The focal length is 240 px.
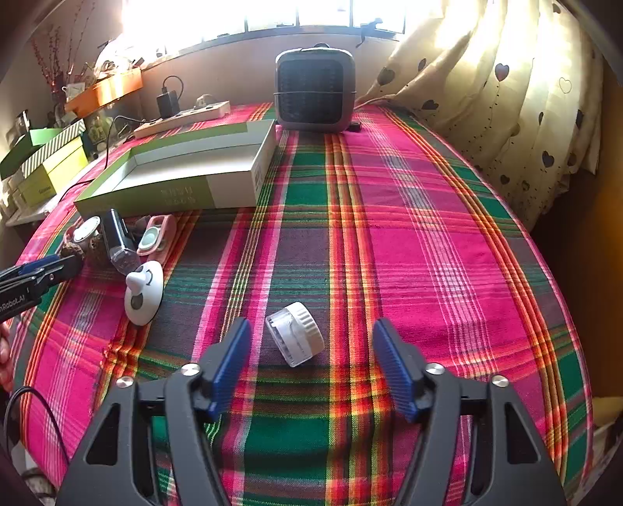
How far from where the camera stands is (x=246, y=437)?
86 millimetres

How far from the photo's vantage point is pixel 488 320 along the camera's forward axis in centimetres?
11.9

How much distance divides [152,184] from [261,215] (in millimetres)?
106

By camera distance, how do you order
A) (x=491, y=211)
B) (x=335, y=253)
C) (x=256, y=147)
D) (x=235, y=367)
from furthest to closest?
1. (x=256, y=147)
2. (x=491, y=211)
3. (x=335, y=253)
4. (x=235, y=367)

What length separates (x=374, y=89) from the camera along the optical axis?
45.0cm

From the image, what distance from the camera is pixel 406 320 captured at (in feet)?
0.41

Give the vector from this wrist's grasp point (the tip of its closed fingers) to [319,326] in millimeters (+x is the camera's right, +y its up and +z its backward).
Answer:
(4, 1, 3)

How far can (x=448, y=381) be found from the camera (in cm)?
6.3

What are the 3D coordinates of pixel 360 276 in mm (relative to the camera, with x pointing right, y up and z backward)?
(32, -10, -148)

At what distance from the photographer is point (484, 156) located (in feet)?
1.57

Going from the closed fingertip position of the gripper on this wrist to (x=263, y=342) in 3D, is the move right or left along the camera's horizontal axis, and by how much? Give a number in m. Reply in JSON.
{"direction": "left", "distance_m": 0.026}

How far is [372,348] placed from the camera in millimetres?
115

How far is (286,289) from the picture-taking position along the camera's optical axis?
14.2 centimetres

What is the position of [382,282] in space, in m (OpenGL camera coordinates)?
(0.045, -0.013, -0.144)

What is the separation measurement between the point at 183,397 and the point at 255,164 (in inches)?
6.82

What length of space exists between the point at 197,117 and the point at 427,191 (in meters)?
0.49

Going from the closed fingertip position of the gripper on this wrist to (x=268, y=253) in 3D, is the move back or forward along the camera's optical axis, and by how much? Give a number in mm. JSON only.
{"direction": "forward", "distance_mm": 33}

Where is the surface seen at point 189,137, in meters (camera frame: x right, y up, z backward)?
(-0.167, 0.171, -0.271)

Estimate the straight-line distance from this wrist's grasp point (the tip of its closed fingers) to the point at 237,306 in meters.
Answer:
0.04

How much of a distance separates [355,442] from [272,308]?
0.281ft

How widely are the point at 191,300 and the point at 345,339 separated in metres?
0.10

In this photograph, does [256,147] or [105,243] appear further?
[256,147]

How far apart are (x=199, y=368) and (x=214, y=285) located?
3.13 inches

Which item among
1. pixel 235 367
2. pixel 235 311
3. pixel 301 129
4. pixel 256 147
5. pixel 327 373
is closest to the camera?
pixel 235 367

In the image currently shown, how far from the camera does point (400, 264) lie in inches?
6.03

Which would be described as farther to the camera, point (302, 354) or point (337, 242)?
point (337, 242)

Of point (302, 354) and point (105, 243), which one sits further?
point (105, 243)
